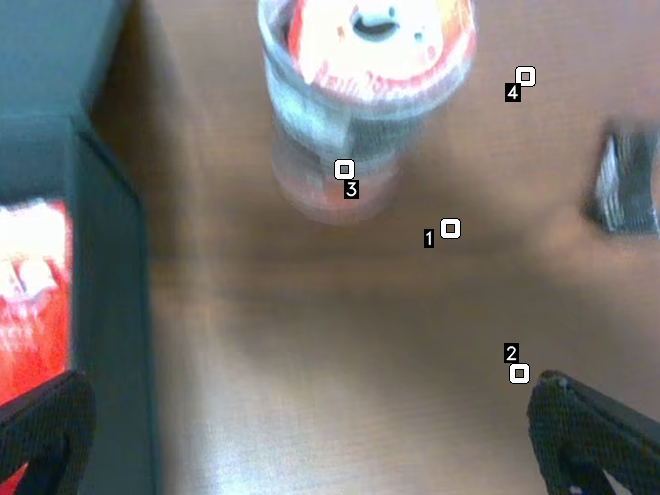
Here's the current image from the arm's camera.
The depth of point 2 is 228 mm.
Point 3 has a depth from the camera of 194 mm.
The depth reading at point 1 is 245 mm.
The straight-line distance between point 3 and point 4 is 161 mm.
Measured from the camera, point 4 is 280 mm away.
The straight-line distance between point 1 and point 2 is 81 mm.
